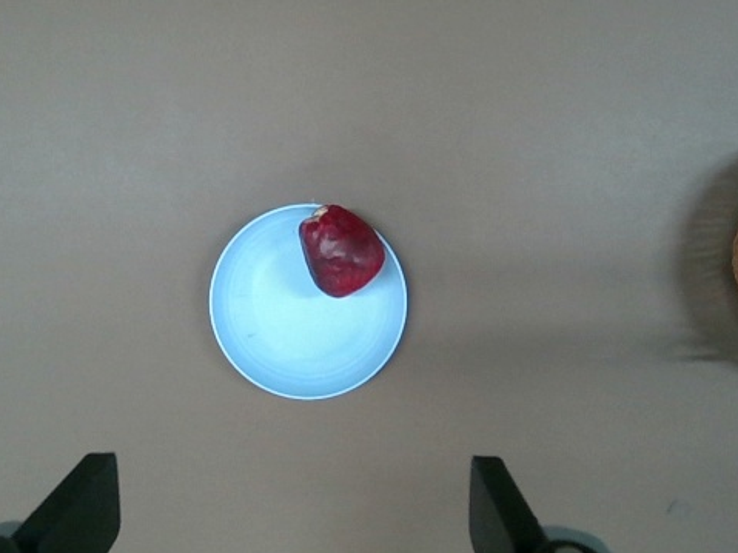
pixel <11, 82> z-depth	58 centimetres
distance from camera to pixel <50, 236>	60 centimetres
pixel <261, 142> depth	60 centimetres
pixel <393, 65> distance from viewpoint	61 centimetres
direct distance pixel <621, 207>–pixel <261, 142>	38 centimetres
